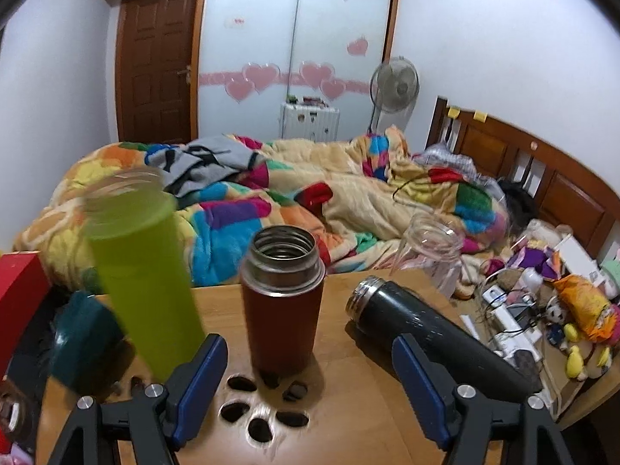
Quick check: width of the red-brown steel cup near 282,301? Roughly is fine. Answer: Close to 55 mm.
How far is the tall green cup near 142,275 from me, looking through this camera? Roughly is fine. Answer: 126 mm, roughly.
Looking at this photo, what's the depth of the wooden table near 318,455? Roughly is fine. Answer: 173 mm.
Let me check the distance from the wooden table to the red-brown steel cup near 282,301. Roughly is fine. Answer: 131 mm
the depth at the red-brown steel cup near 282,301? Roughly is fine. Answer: I'd estimate 170 mm.
